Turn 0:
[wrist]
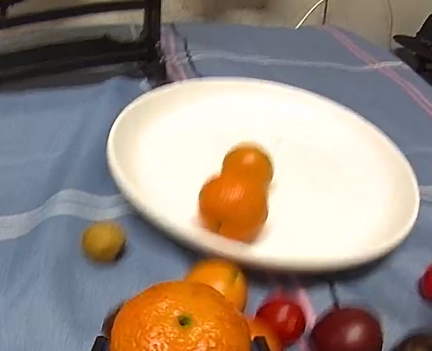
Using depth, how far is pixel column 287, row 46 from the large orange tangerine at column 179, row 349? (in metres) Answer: 0.618
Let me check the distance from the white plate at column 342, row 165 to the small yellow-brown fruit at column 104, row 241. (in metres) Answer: 0.229
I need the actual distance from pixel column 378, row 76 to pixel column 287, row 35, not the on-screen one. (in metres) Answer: 0.193
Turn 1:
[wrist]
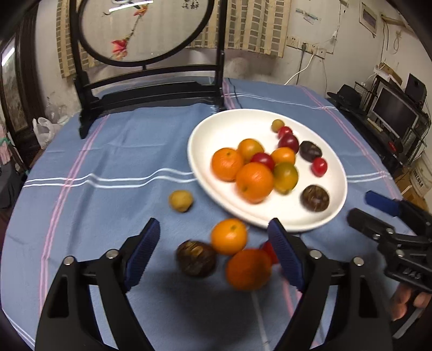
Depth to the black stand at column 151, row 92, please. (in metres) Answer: 0.331
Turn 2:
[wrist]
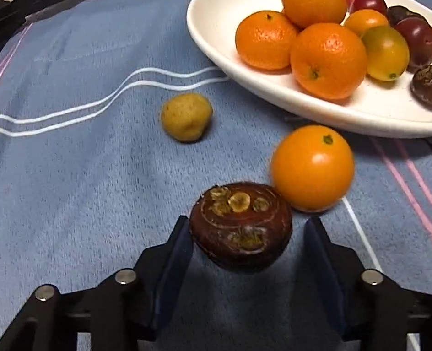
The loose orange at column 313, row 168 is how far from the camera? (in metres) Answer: 0.105
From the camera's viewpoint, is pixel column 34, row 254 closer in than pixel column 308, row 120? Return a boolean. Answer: true
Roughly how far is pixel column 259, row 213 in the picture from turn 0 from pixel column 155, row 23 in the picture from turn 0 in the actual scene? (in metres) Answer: 0.287
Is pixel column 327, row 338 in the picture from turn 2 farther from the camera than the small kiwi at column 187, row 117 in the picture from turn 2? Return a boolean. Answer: false
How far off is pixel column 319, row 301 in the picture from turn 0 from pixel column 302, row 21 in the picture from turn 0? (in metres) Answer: 1.146
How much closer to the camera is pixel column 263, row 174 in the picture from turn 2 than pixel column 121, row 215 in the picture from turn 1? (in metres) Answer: 0.043
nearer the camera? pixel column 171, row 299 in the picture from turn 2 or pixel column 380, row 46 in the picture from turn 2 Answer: pixel column 171, row 299 in the picture from turn 2
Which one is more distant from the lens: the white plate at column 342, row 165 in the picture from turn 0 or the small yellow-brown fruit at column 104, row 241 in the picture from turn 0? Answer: white plate
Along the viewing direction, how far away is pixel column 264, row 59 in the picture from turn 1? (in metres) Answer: 0.833
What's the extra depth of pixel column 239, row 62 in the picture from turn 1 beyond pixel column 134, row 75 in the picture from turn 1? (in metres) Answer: 0.570
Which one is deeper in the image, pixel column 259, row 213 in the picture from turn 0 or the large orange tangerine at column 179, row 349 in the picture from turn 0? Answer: pixel column 259, row 213 in the picture from turn 0
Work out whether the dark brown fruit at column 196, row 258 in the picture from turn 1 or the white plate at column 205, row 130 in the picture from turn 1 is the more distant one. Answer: white plate
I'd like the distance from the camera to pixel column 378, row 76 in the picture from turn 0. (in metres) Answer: 0.574
